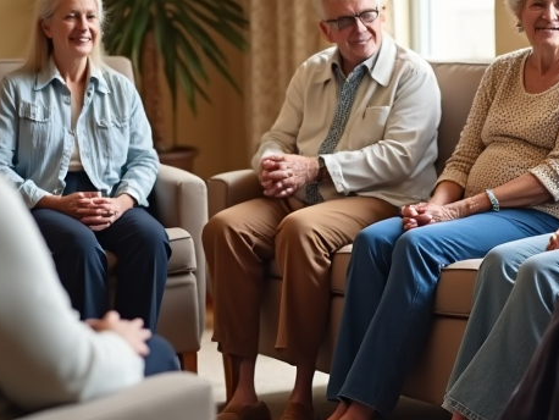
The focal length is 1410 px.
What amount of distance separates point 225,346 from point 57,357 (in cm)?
215

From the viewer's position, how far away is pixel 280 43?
229 inches

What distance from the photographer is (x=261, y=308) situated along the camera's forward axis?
408cm

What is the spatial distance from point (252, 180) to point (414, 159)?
54 centimetres

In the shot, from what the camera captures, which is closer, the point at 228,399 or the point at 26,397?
the point at 26,397

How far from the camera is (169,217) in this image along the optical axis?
4246 mm

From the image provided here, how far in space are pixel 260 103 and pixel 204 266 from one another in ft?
5.72

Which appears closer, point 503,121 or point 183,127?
point 503,121

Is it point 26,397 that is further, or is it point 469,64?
point 469,64

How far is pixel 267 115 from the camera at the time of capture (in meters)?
5.91

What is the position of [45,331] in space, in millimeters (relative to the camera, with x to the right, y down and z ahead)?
(-306, 159, 1859)

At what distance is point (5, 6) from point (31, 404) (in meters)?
4.24

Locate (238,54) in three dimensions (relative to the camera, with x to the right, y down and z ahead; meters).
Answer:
(-0.19, -0.71, 6.47)

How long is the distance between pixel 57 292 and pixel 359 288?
1854mm

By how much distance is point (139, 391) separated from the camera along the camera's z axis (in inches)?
79.5

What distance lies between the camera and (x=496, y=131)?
3.84m

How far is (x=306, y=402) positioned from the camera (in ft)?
12.7

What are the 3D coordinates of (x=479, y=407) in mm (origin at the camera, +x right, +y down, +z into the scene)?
(461, 456, 3242)

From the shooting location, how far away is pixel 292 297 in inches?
152

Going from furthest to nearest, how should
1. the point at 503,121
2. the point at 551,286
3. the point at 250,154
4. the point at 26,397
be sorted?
the point at 250,154 > the point at 503,121 > the point at 551,286 > the point at 26,397

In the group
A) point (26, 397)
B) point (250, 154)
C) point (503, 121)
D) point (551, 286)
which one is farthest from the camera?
point (250, 154)

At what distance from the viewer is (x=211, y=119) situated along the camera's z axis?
653 centimetres

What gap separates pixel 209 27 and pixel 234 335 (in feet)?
8.94
